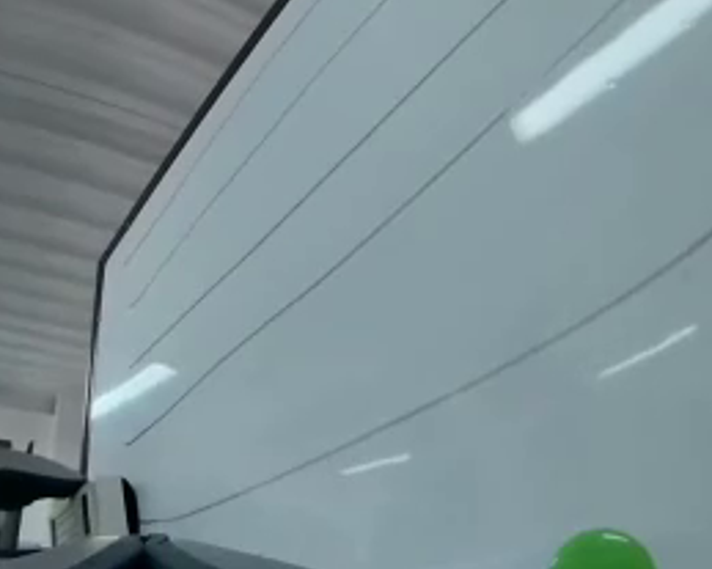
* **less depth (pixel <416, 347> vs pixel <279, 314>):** pixel <416, 347>
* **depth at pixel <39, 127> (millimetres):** 1370
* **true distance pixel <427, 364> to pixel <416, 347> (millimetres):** 8
